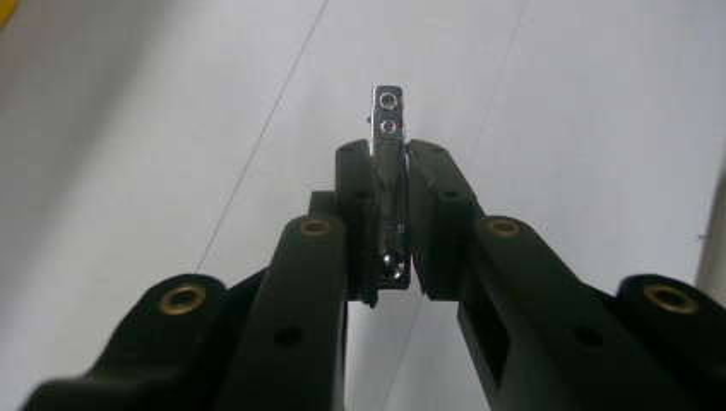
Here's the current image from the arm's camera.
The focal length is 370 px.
Question: Any idea how far point (706,108) is from the small shiny metal strip at (387,129)? Answer in a sentence.
Answer: They're about 0.178 metres apart.

Question: From where this photo was taken, how far away is the small shiny metal strip at (387,129)? Tell me briefly.
Answer: 0.102 metres or so.

Question: Point (660,119) is how far from the camera? Tell me briefly.
Answer: Around 0.177 metres.

Question: Find the depth of point (492,38). Tell me briefly.
Answer: Roughly 0.183 metres from the viewpoint.

